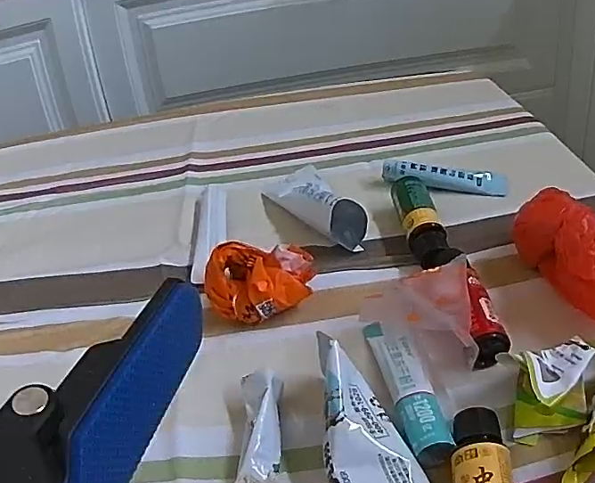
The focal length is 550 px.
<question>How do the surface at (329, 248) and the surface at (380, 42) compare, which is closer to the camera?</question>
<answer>surface at (329, 248)</answer>
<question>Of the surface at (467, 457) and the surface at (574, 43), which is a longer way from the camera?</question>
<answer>surface at (574, 43)</answer>
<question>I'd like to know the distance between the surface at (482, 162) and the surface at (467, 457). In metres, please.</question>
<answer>0.249</answer>
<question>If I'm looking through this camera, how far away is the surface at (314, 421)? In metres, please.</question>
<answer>0.242</answer>
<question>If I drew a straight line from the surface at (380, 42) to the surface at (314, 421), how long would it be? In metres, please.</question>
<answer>0.688</answer>
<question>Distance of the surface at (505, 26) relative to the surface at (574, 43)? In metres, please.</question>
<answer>0.146</answer>
